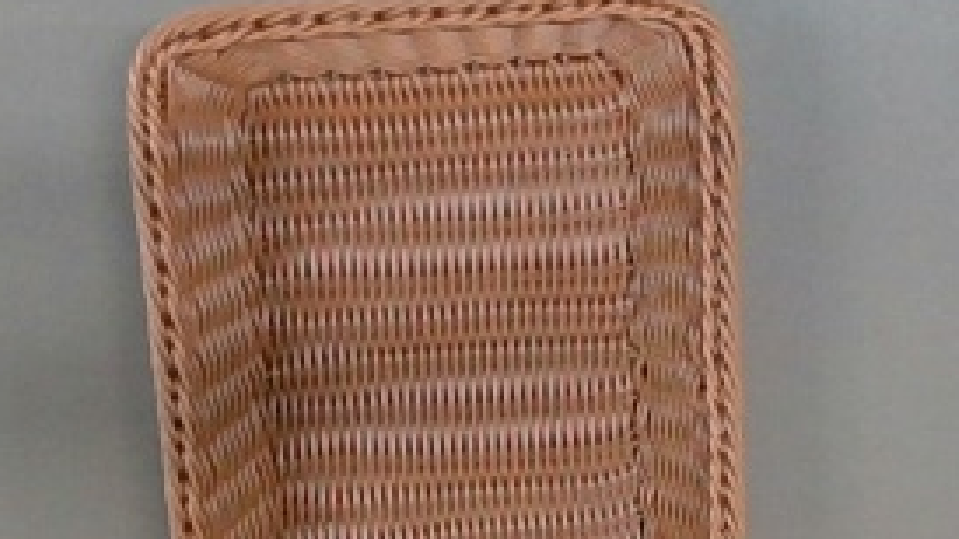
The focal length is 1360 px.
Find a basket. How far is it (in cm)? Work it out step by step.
Location: (439, 222)
Endpoints: (161, 403), (737, 361)
Size in pixels = √((737 − 161)² + (403 − 361)²) = 578 px
Physical size ≈ 24.3 cm
Distance = focal length × physical size ÷ size in pixels = 1360 × 24.3 ÷ 578 = 57.2 cm
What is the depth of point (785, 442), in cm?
63.8
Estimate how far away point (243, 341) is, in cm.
60.6
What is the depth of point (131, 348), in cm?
62.6
